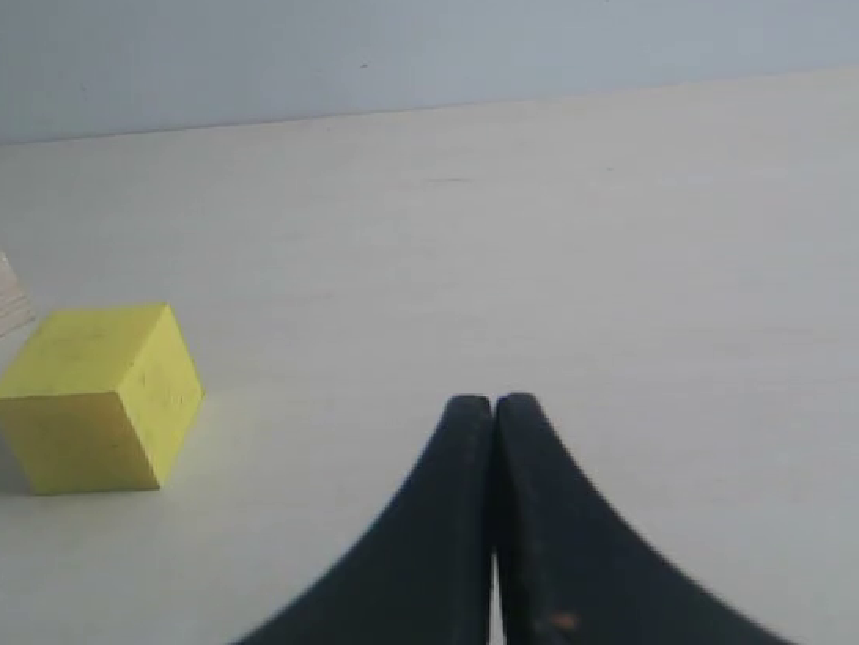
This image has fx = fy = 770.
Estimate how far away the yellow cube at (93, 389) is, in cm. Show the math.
Real size: about 8.1 cm
Opposite edges: (88, 310), (100, 489)
Apparent size = sqrt((100 - 88)^2 + (489 - 310)^2) = 179 px
Distance from the camera = focal length * real size / apparent size = 770 * 8.1 / 179 = 34.8 cm
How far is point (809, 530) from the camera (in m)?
0.298
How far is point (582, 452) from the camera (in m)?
0.342
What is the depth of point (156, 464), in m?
0.347
